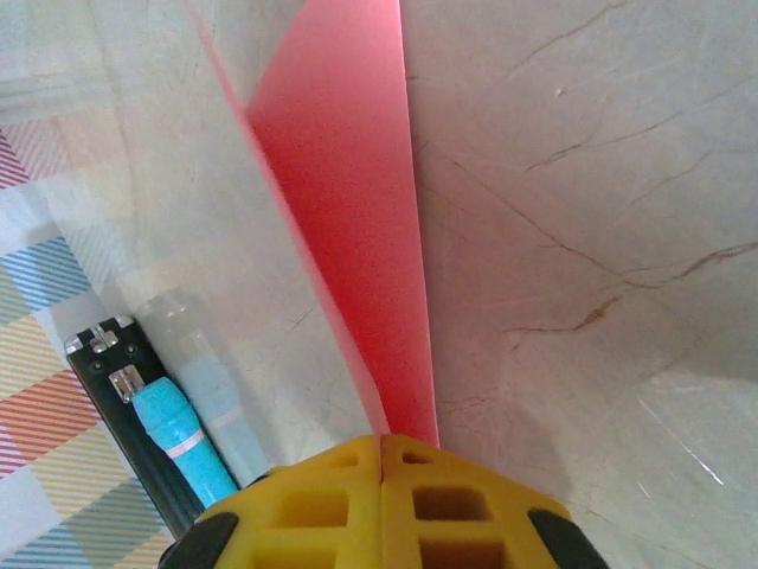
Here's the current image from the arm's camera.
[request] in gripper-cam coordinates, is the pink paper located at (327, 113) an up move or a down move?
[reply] Up
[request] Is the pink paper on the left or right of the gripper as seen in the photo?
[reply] Left
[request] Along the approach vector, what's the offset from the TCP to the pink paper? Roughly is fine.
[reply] About 6 cm
